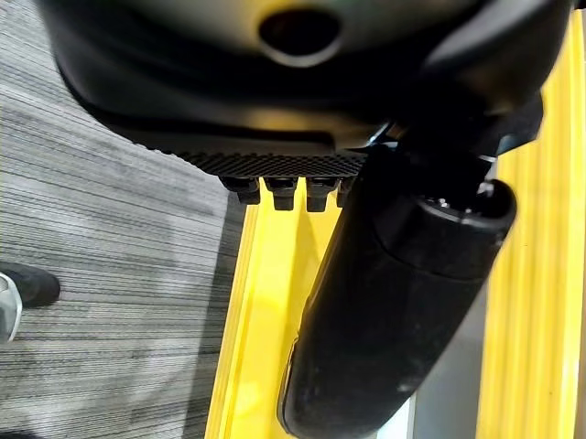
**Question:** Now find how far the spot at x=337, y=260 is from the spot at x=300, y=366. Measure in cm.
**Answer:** I'd say 4.0 cm.

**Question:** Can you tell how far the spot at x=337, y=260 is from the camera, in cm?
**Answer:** Roughly 6.9 cm.

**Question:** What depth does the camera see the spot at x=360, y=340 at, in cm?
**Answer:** Roughly 7.4 cm from the viewpoint.

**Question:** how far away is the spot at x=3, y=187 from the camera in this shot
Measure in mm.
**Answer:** It's 399 mm away.

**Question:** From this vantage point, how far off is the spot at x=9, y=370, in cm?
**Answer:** About 39.9 cm from the camera.

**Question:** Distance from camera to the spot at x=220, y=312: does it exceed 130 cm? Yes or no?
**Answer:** No

